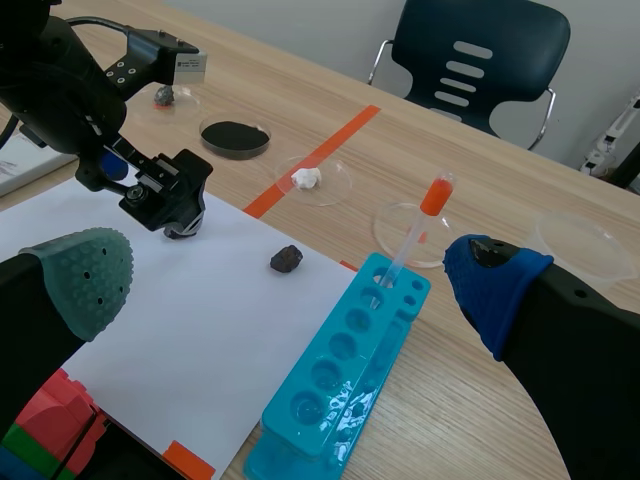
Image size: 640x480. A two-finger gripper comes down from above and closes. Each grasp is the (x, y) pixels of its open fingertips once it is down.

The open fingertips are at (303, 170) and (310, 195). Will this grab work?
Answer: Yes

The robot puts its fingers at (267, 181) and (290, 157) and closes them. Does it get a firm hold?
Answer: No

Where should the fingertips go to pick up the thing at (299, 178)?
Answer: [[303, 165], [314, 200]]

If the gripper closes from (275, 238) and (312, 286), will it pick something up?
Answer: Yes

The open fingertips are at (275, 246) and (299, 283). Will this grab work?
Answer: Yes

